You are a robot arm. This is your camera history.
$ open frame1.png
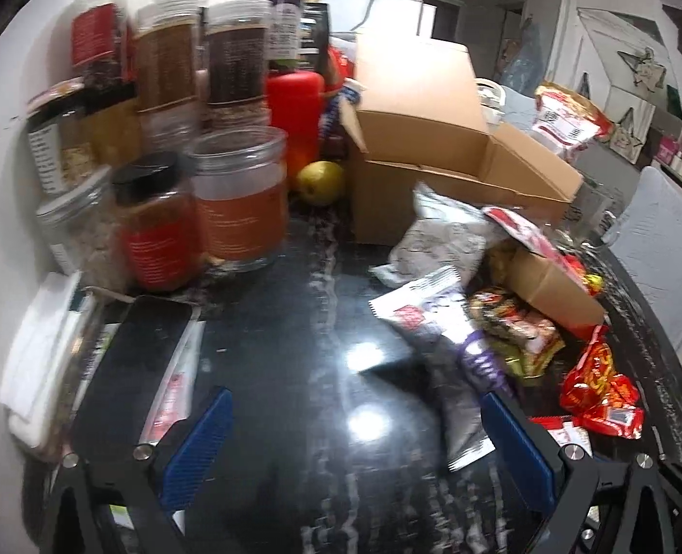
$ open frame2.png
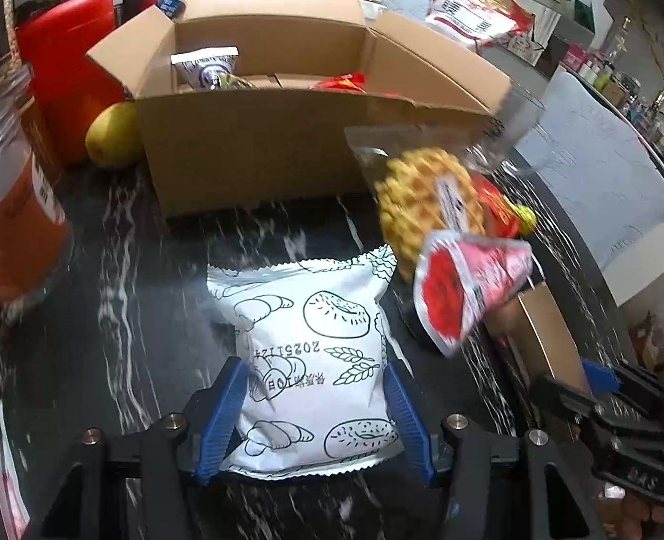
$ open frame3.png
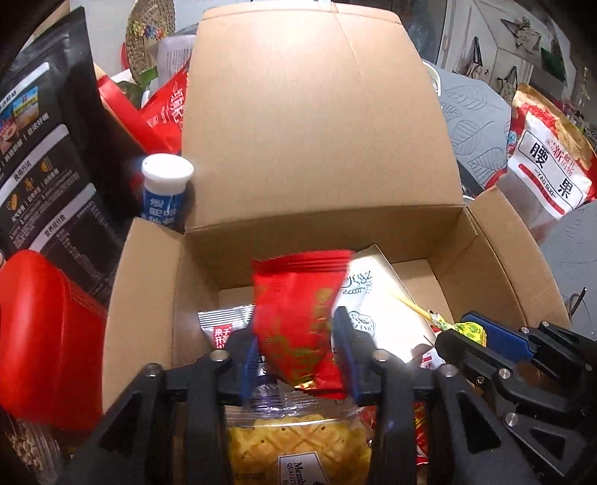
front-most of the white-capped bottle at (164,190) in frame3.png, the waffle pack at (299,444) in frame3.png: The waffle pack
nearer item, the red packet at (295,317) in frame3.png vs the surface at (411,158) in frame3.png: The red packet at (295,317) in frame3.png
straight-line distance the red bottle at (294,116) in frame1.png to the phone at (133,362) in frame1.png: 11.0 inches
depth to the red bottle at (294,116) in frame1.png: 11.3 inches
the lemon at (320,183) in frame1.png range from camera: 12.0 inches
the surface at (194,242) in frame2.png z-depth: 6.4 inches
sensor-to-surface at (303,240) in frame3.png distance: 6.6 inches
